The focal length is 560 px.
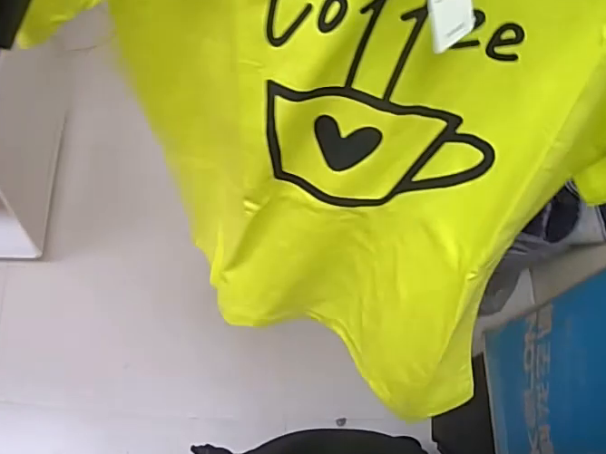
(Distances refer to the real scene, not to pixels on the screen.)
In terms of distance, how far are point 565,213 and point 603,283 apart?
2.038 feet

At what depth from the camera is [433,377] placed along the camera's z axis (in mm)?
563

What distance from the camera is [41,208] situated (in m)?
1.399

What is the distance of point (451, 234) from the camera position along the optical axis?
519 mm

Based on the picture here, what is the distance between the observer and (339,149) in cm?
51.0

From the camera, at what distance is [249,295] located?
2.155ft

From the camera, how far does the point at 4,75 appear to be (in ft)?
4.589

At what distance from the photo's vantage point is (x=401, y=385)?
58.8cm

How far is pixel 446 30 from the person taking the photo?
0.352m

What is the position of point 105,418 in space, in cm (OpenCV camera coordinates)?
(-51.1, 49.2, 132.4)

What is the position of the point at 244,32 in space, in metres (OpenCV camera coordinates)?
(-0.049, -0.161, 0.443)

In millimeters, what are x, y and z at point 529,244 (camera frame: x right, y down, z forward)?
(530, 39, 1235)

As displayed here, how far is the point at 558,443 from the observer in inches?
30.03
